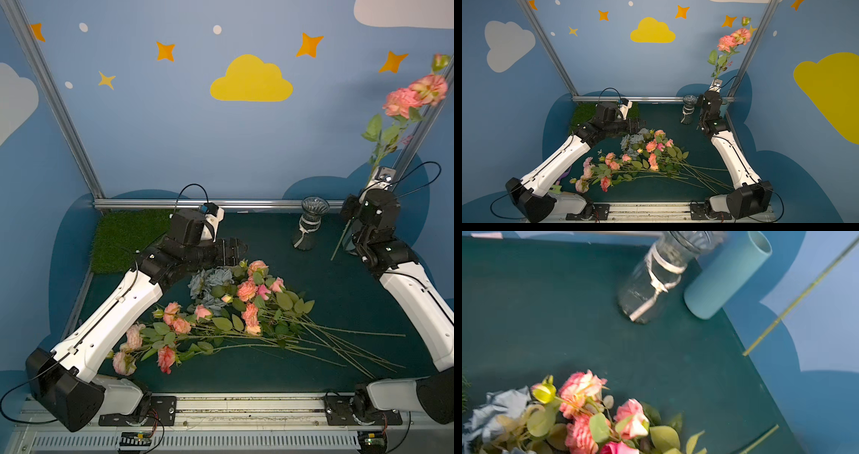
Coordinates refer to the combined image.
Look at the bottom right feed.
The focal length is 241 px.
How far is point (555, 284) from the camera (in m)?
0.46
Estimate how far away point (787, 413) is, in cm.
69.3
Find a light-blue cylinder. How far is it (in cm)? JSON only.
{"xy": [726, 274], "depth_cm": 53.7}
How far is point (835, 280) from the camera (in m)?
0.56
